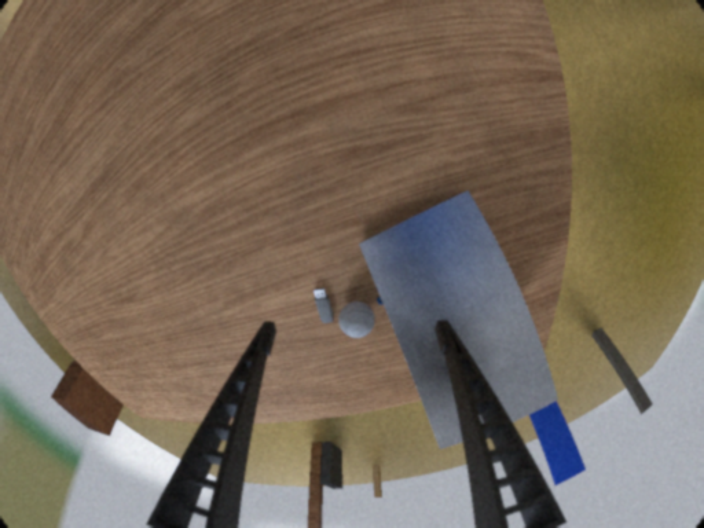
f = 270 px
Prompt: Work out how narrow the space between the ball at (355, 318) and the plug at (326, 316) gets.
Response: 1.1 centimeters

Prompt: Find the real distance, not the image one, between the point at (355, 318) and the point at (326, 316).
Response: 4.8 centimeters

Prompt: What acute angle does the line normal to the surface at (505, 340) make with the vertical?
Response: 47°

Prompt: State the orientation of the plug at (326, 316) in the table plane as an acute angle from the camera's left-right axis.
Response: 81°

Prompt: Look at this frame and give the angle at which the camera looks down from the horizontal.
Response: 57°

